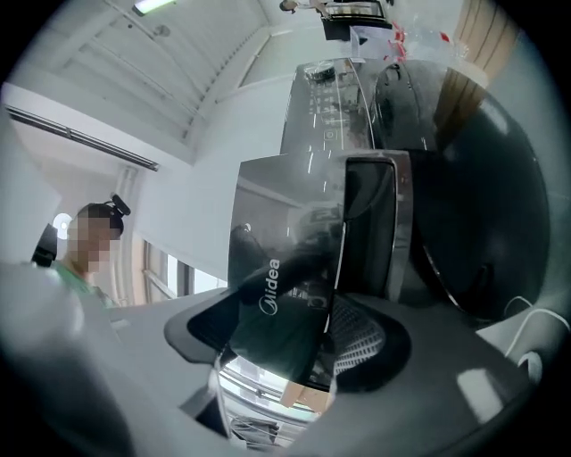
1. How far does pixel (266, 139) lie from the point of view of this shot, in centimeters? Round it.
111 centimeters, roughly.
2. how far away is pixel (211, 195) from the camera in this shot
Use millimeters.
Around 1250 millimeters.
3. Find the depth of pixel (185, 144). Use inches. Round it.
It's 56 inches away.
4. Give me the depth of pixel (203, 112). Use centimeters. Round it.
The depth is 145 centimeters.
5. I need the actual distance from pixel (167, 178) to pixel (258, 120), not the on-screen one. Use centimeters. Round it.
165 centimeters or so.
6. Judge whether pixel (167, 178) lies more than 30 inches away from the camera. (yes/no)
yes
